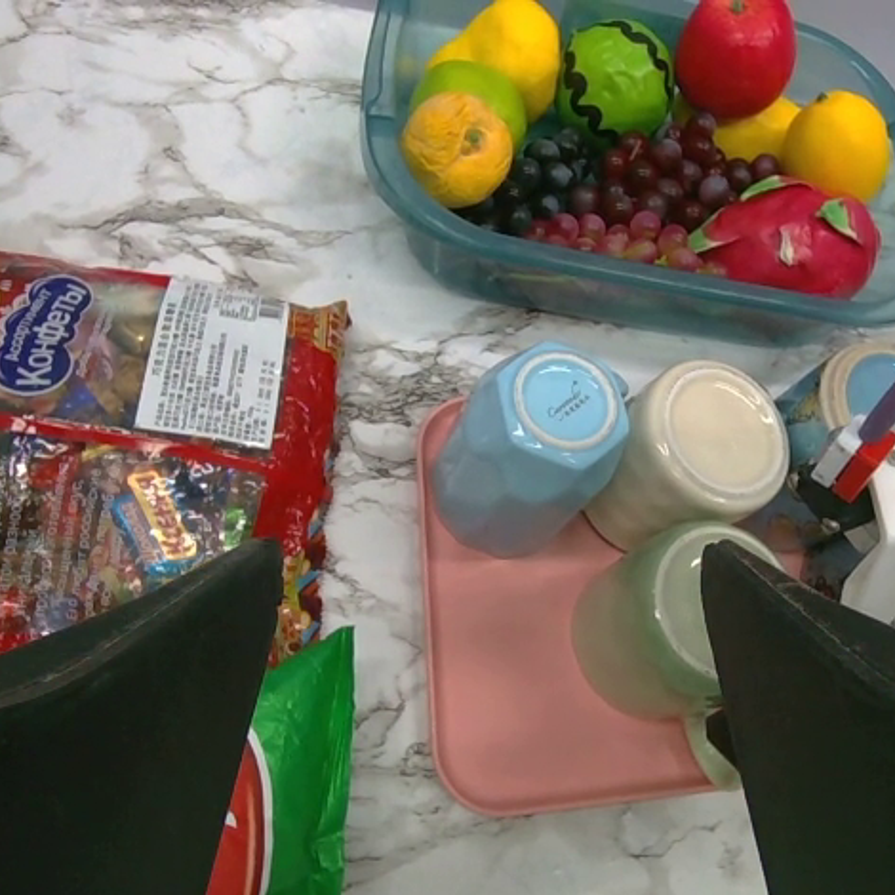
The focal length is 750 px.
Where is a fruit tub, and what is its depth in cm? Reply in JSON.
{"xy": [475, 261], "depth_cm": 42.0}
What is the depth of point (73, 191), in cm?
42.4
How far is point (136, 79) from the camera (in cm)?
46.4
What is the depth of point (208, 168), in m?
0.45
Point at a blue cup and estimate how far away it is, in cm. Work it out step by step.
Location: (536, 446)
Edges: (461, 416), (600, 488)
Span in pixels = √((600 − 461)² + (488 − 416)²) = 157 px
Actual span ≈ 7.0 cm
Depth = focal length × actual span ÷ span in pixels = 750 × 7.0 ÷ 157 = 33.4 cm
